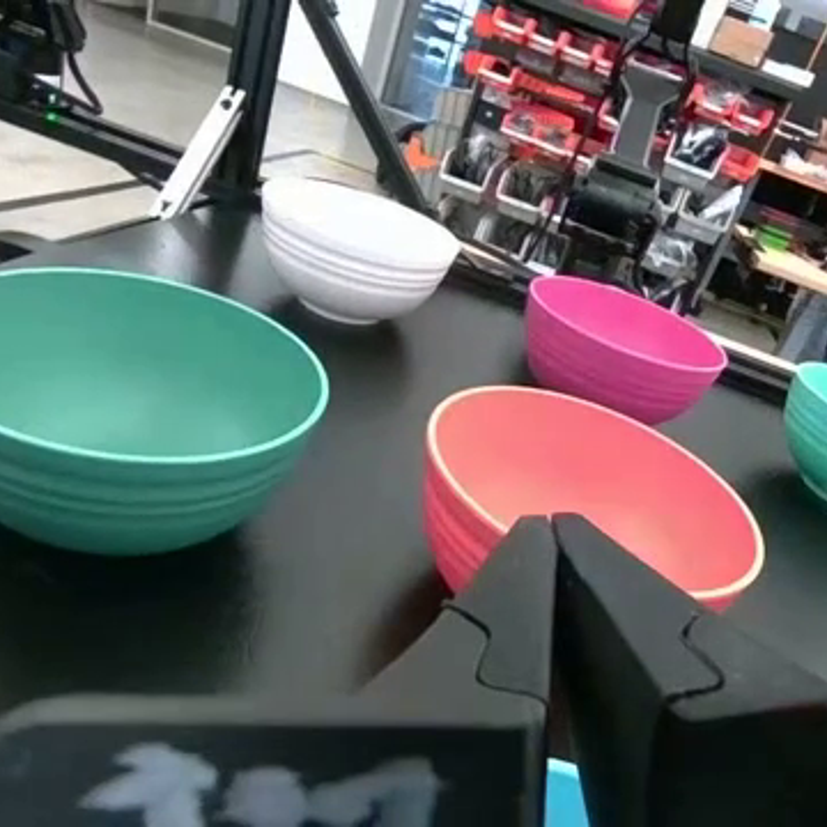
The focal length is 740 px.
**Does dragging the magenta bowl at x=623, y=354 leftward take it away from the middle of the image?**
No

**If the photo were mistakenly rotated 180 degrees and then flipped top-to-bottom, which side of centre would the green bowl at x=122, y=398 be on, left or right?**
Right

**With the camera held level facing north, which way from centre lies the magenta bowl at x=623, y=354, east or west?**
East

